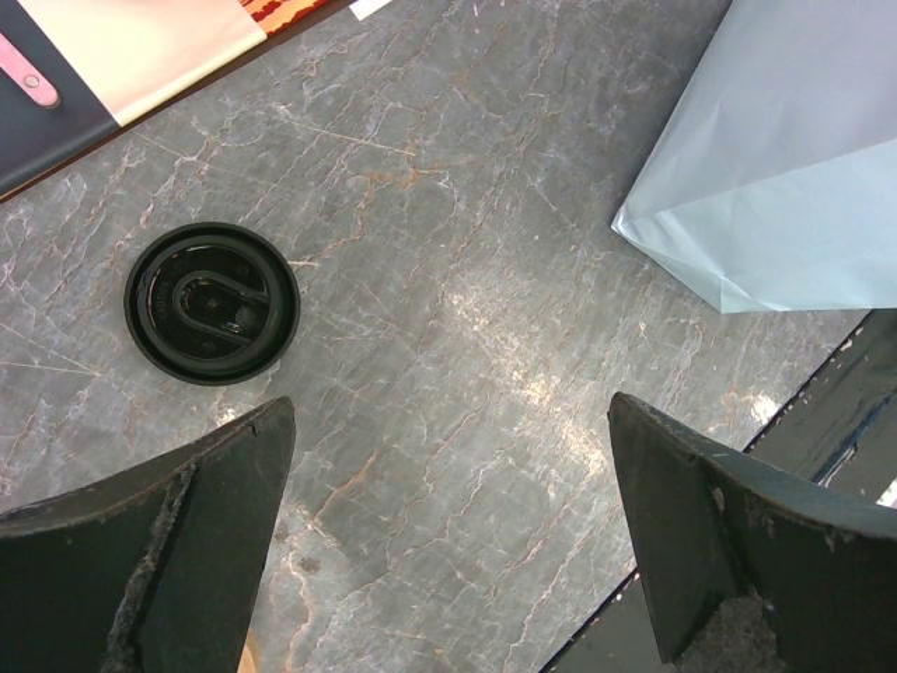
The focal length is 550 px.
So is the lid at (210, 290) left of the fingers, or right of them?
left

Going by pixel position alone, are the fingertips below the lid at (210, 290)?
yes

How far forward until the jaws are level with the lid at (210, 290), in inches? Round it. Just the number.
5

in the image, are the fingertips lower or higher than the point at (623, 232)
lower

